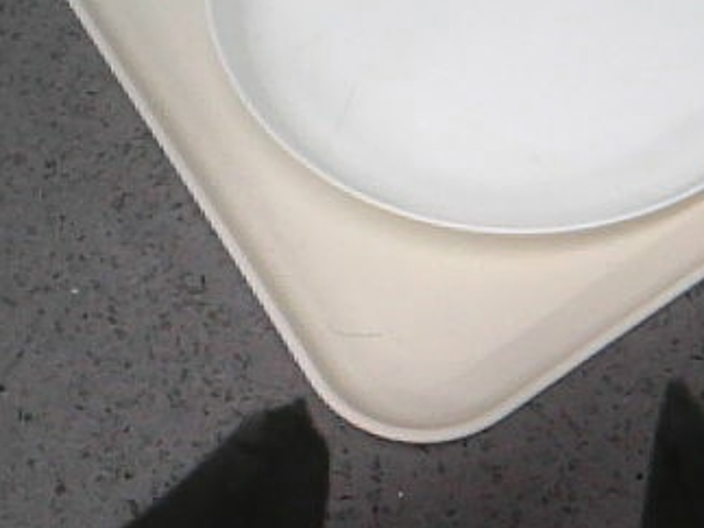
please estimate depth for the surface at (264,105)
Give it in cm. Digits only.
30.1
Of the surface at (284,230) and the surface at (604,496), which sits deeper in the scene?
surface at (284,230)
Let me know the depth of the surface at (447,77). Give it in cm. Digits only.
30.9
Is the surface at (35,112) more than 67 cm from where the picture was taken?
no
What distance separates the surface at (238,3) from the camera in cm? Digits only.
32.2
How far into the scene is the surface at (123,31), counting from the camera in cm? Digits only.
33.7
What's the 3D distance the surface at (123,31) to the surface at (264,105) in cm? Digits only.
6.3
